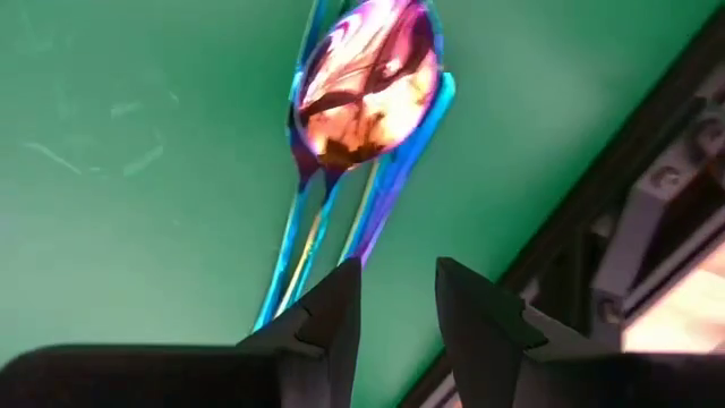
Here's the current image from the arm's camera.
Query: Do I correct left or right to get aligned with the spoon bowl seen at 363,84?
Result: left
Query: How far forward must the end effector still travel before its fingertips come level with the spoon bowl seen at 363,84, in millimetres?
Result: 30
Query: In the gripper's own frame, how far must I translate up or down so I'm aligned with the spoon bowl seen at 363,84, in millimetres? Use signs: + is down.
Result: -51
